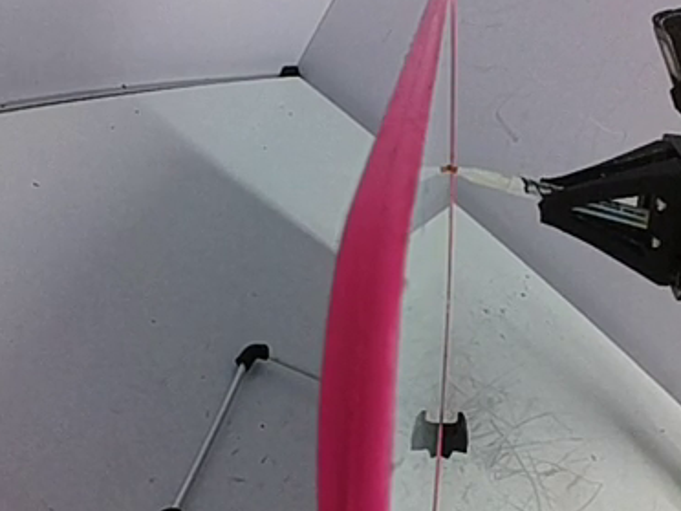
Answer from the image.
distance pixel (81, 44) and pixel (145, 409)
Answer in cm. 39.1 cm
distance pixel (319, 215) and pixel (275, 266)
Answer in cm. 10.7 cm
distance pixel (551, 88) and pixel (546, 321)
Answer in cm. 27.9 cm
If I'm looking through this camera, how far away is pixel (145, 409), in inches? 13.9 in
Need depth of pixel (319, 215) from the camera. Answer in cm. 60.3 cm
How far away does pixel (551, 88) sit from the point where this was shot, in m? 0.701 m
